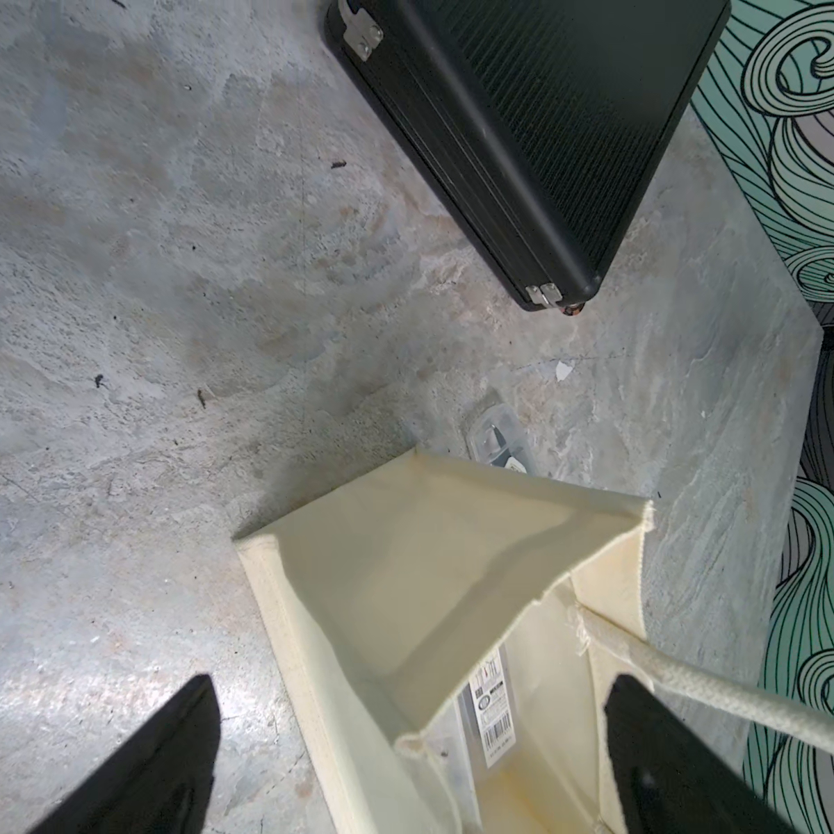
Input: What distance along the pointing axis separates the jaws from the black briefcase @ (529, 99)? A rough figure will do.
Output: 25 centimeters
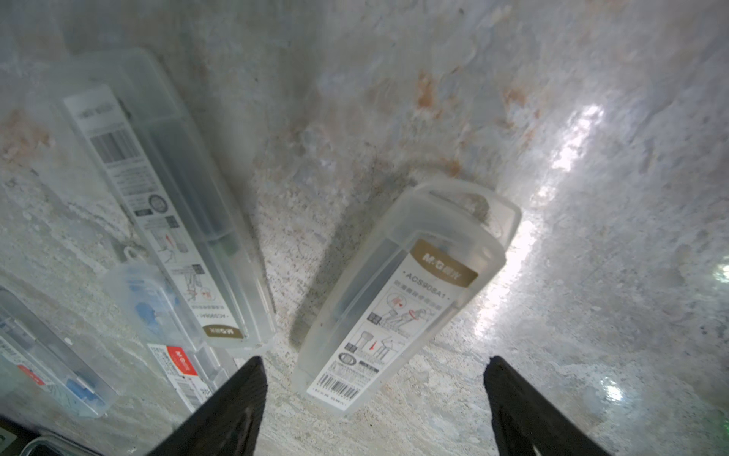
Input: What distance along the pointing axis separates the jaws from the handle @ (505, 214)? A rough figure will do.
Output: 3 centimeters
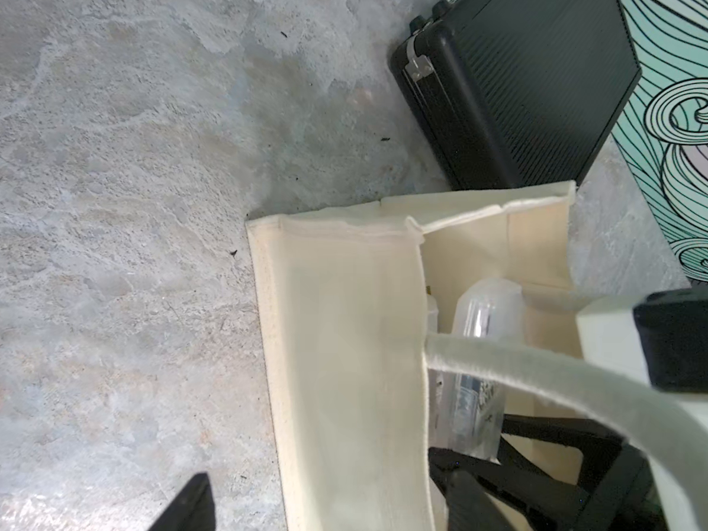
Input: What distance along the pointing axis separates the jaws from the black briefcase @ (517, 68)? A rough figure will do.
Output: 31 centimeters
